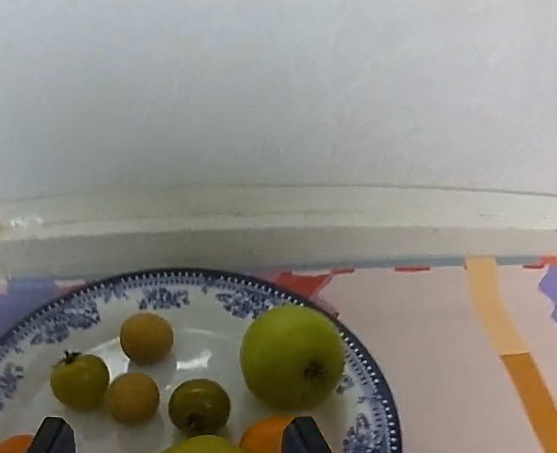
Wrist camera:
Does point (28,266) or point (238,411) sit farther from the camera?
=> Point (28,266), it's more distant.
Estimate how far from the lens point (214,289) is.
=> The depth is 0.280 m.
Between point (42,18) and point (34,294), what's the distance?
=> Somewhere around 0.168 m.
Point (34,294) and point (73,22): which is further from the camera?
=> Point (34,294).
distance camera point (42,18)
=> I'd say 0.212 m.
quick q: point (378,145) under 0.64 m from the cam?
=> yep
